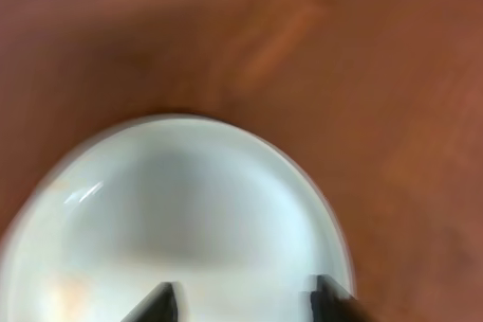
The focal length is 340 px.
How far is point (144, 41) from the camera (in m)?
0.262
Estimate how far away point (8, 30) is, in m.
0.272
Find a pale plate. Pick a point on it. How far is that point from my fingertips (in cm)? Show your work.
Where the fingertips would meet: pixel (235, 307), depth ~ 9.5 cm
Pale plate: pixel (179, 203), depth ~ 22.2 cm
Ahead = object depth - fingertip depth = 22.2 - 9.5 = 12.7 cm
Right of the fingertips ~ -3.6 cm
Down from the fingertips ~ -2.0 cm
Total distance = sqrt(ahead**2 + right**2 + down**2) = sqrt(12.7**2 + (-3.6)**2 + (-2.0)**2) = 13.4 cm
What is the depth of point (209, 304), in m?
0.205
